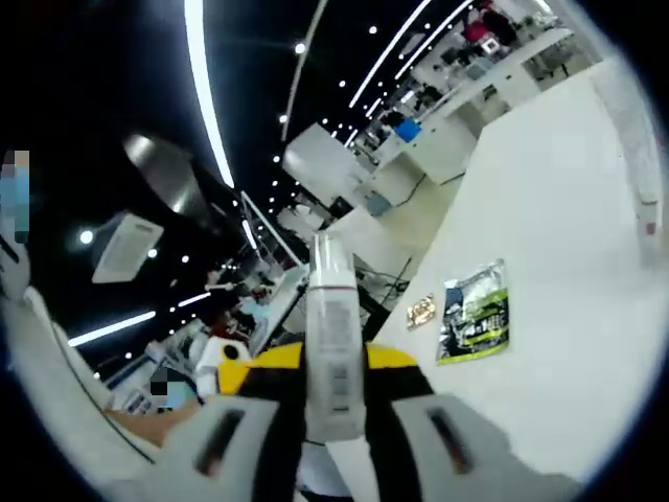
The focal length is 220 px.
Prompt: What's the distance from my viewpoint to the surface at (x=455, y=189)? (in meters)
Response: ~2.235 meters

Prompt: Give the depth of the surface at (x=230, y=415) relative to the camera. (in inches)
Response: ~1.9 inches

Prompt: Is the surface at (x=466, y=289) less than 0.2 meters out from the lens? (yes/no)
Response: No

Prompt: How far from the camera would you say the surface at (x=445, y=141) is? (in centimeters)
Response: ~206.8 centimeters

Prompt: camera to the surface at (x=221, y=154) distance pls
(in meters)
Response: ~2.445 meters

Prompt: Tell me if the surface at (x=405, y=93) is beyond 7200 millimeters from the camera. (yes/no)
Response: No

